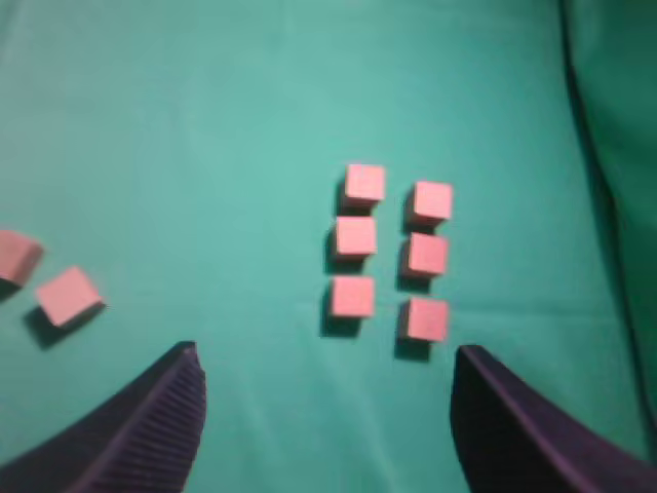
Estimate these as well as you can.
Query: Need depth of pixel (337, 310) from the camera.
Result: 38.1 centimetres
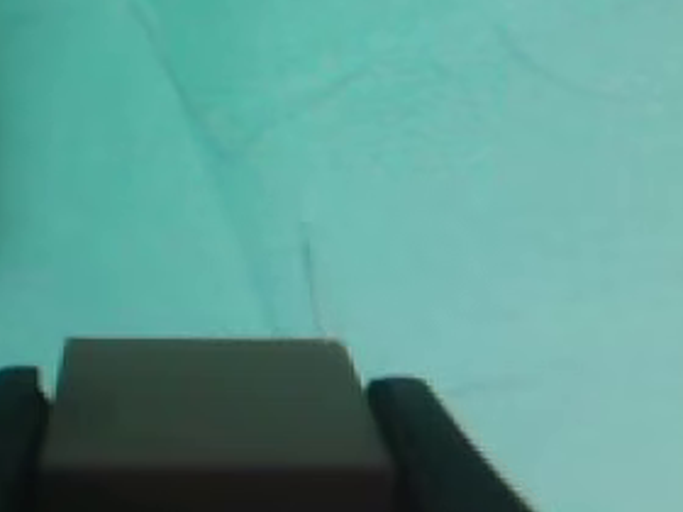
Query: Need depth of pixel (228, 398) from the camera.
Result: 11.8 centimetres
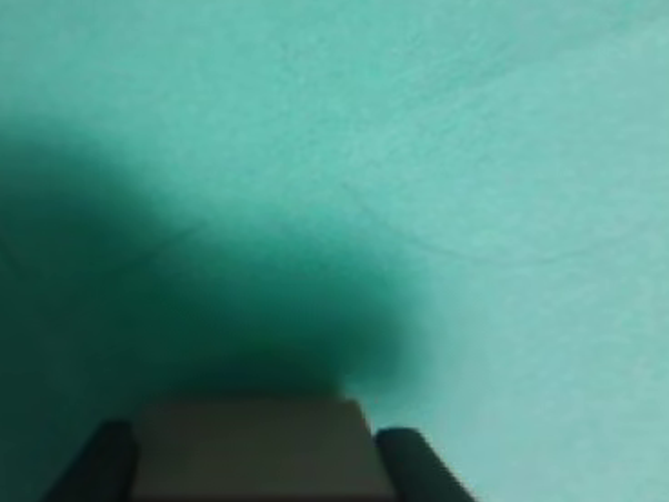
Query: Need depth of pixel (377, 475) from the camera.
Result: 10.9 centimetres
